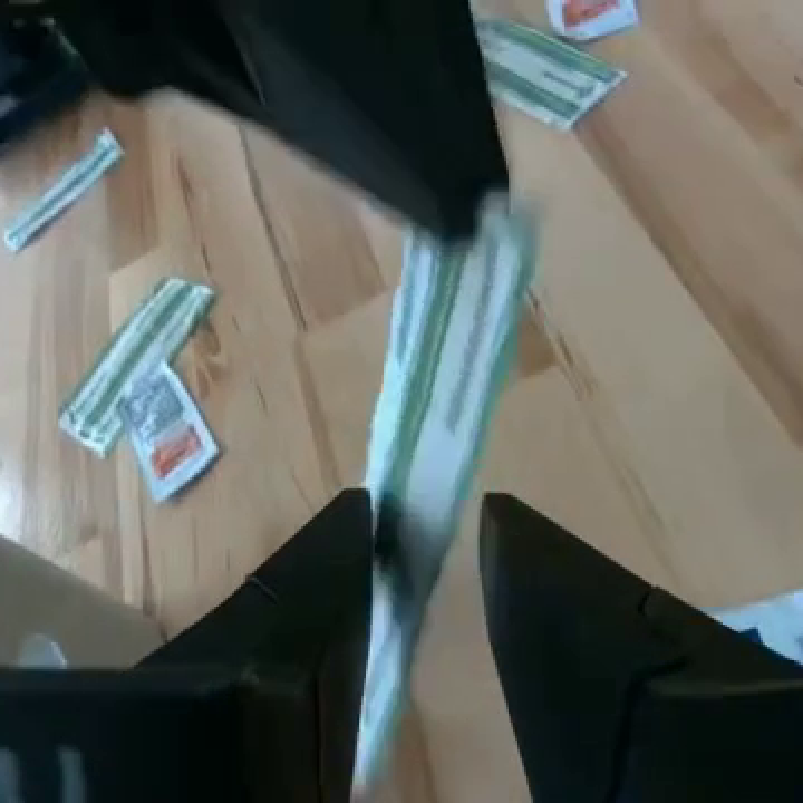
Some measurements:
Input: Would you be wrong to say the green-and-white bandage strip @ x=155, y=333 is in neither the centre nor the right of the picture?
(A) yes
(B) no
Output: (B)
Input: Tapping the green-and-white bandage strip on its right edge sends it which way, away from the centre or toward the centre of the image?
(A) toward the centre
(B) away from the centre
Output: (B)
